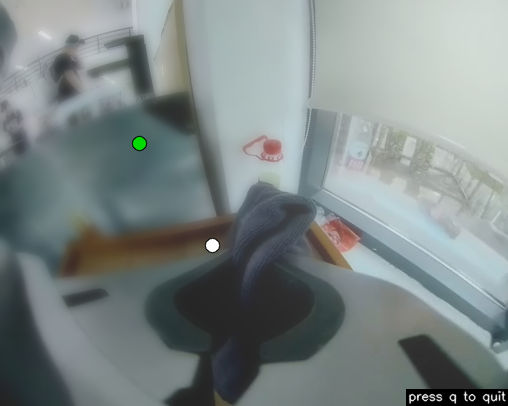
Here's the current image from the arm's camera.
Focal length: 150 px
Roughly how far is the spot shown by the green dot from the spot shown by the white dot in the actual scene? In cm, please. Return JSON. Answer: {"value_cm": 15.7}
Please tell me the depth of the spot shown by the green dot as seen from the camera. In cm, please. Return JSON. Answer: {"value_cm": 15.5}
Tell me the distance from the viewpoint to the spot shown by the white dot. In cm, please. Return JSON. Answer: {"value_cm": 15.1}
